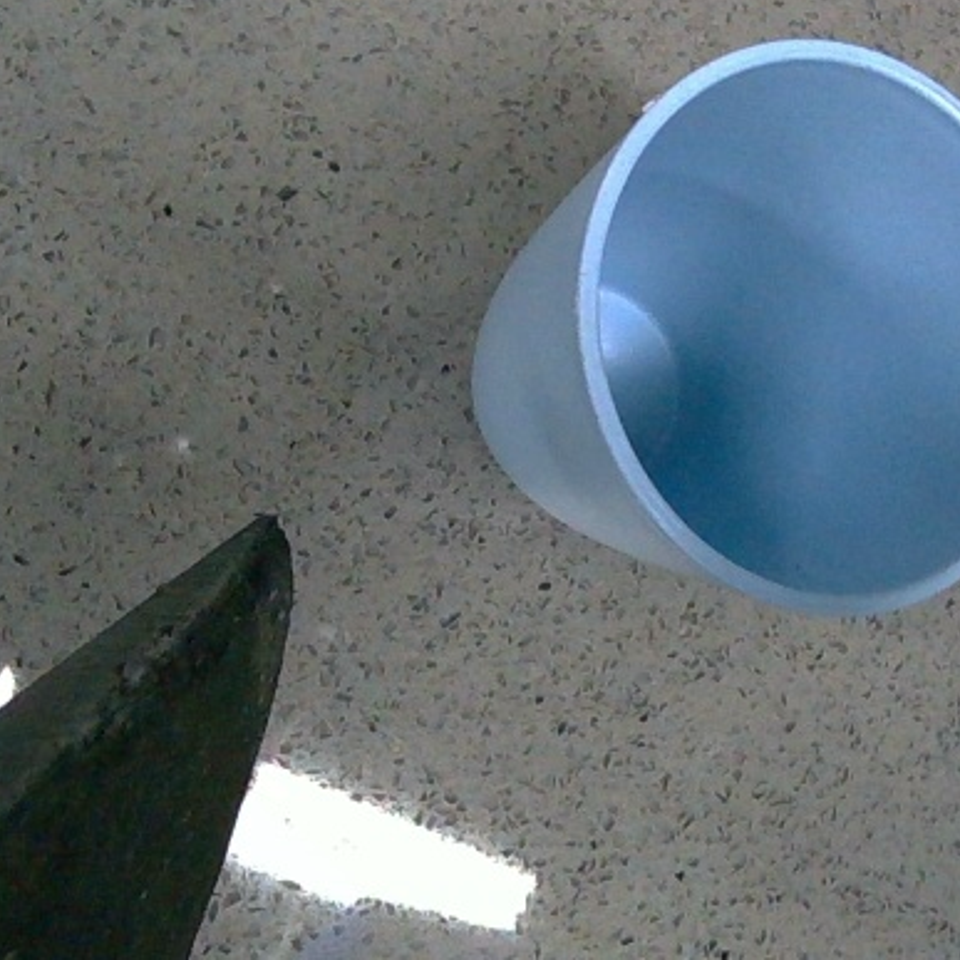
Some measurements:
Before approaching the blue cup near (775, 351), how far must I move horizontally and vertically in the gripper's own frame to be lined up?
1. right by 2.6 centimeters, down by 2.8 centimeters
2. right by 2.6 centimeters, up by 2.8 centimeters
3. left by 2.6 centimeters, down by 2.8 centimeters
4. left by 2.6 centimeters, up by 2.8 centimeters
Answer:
1
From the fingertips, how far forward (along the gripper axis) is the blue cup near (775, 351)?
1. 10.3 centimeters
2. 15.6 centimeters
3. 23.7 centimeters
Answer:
1
